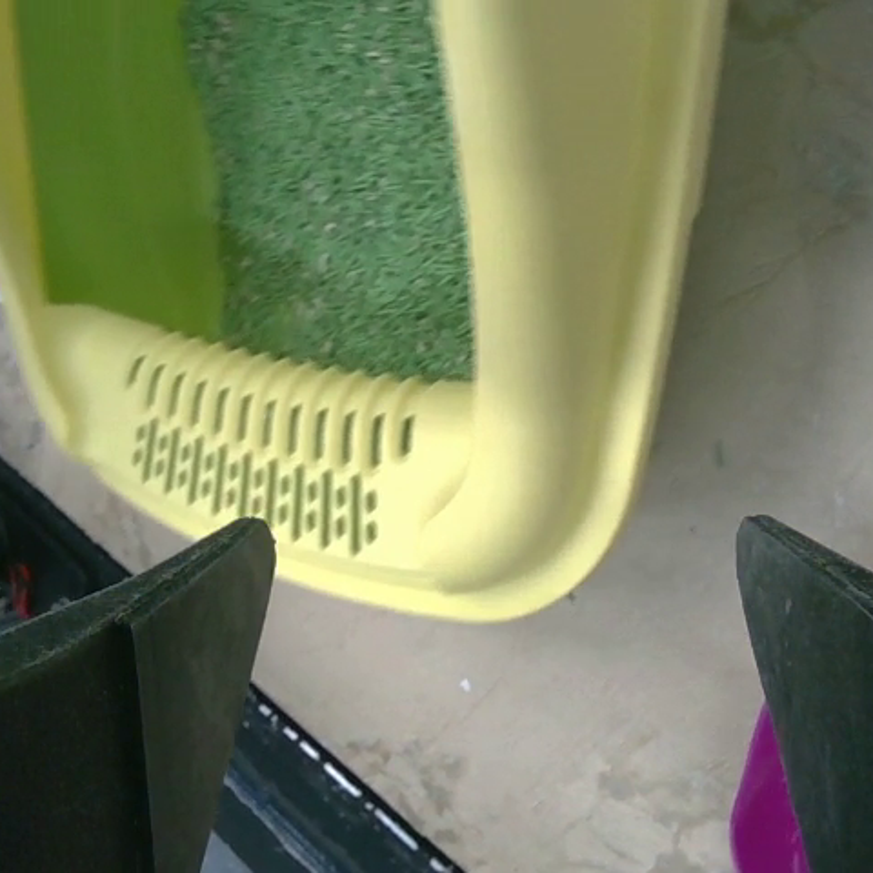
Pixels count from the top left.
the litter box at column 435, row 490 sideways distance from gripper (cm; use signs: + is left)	+2.0
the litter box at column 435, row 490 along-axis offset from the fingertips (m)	0.053
